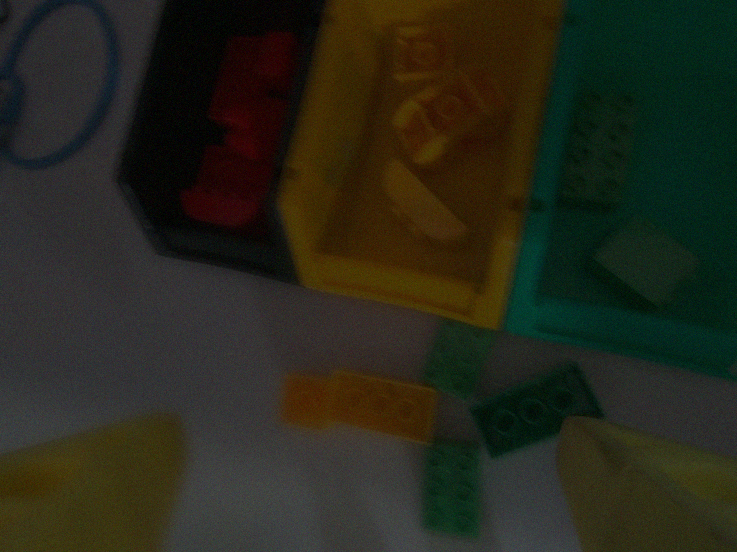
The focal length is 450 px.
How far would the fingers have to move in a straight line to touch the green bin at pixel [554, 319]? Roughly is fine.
About 162 mm from the green bin at pixel [554, 319].
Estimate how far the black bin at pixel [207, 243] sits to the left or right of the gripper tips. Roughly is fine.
Roughly 108 mm left.
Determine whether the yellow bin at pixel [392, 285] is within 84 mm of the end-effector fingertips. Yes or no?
no
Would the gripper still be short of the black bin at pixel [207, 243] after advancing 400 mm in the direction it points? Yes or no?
no
